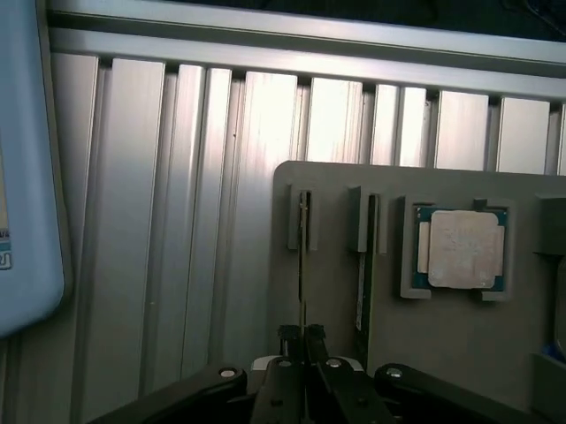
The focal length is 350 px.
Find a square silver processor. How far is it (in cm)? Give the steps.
Pixel: (462, 252)
Edge pixels: (418, 247), (502, 251)
Apparent span = √((502 - 418)² + (251 - 247)²) = 84 px
Physical span ≈ 4.8 cm
Distance from the camera = focal length × physical span / apparent span = 350 × 4.8 / 84 = 20.0 cm
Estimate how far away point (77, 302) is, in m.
0.20
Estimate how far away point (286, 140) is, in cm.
21.0
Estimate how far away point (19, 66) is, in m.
0.17
